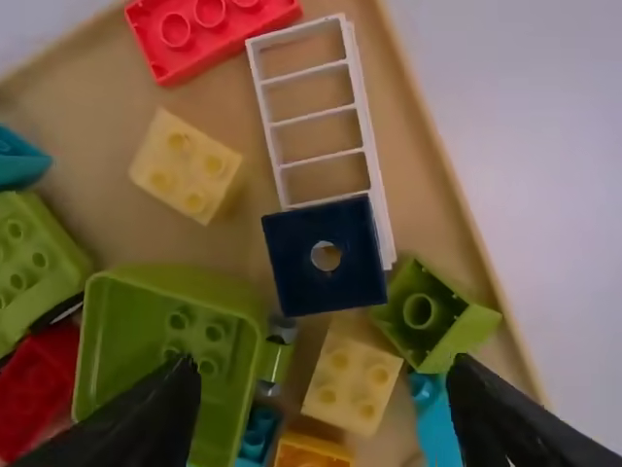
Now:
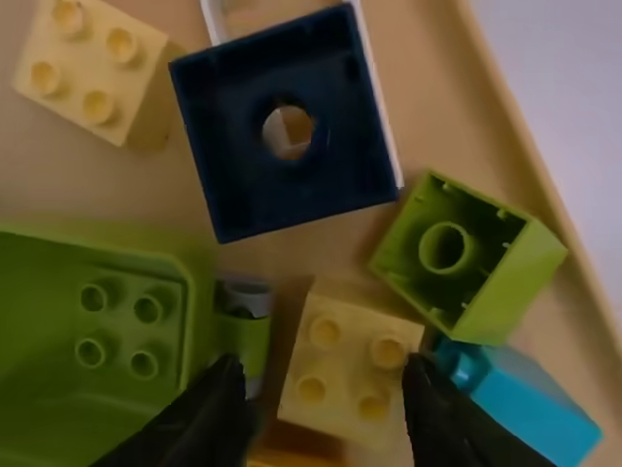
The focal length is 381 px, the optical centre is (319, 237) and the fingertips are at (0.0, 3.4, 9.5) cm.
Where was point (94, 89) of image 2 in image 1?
[192, 191]
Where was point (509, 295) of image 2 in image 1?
[458, 345]
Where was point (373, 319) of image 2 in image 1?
[370, 354]
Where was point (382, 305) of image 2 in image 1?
[376, 344]
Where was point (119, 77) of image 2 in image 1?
[209, 184]
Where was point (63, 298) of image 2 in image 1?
[156, 319]
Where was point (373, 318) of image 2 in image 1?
[370, 354]
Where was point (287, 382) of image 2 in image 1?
[309, 390]
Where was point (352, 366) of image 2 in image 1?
[354, 383]
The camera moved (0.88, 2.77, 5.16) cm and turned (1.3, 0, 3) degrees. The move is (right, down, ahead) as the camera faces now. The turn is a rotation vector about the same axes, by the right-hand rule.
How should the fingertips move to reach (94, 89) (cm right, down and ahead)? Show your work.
In image 1: (192, 191)
Lens distortion: small
With the camera's turn undone = (192, 191) rotated by (-1.3, 0, -3) degrees = (190, 206)
Disparity in y = 206 − 89 = 117 px
Pixels from centre = 206 − 237 = -31 px
Depth = (focal length × move down − pixels from centre × move ahead) ÷ disparity = (381 × 2.77 − (-31) × 5.16) ÷ 117 = (1055.37 − (-159.96)) ÷ 117 = 1215.33 ÷ 117 = 10.4 cm
Right of the camera = (x − centre x) × depth ÷ focal length = (94 − 319) × 10.4 ÷ 381 = -6.1 cm
Down from the camera = (y − centre y) × depth ÷ focal length = (89 − 237) × 10.4 ÷ 381 = -4.0 cm
From the fingertips = (right, down, depth) − fingertips = (-6.1, -4.0, 10.4) − (0.0, 3.4, 9.5) = (-6.1, -7.4, 0.9) cm
Would closing now pinch that exact spot? no
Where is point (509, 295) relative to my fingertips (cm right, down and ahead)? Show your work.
In image 1: (458, 345)
Lens distortion: small
With the camera's turn undone = (458, 345) rotated by (-1.3, 0, -3) degrees = (465, 347)
Disparity in y = 347 − 295 = 52 px
Pixels from centre = 347 − 237 = 110 px
Depth = (focal length × move down − pixels from centre × move ahead) ÷ disparity = (381 × 2.77 − 110 × 5.16) ÷ 52 = (1055.37 − 567.6) ÷ 52 = 487.77 ÷ 52 = 9.4 cm
Right of the camera = (x − centre x) × depth ÷ focal length = (509 − 319) × 9.4 ÷ 381 = 4.7 cm
Down from the camera = (y − centre y) × depth ÷ focal length = (295 − 237) × 9.4 ÷ 381 = 1.4 cm
From the fingertips = (right, down, depth) − fingertips = (4.7, 1.4, 9.4) − (0.0, 3.4, 9.5) = (4.7, -2.0, -0.1) cm
Would closing now pinch that exact spot? maybe
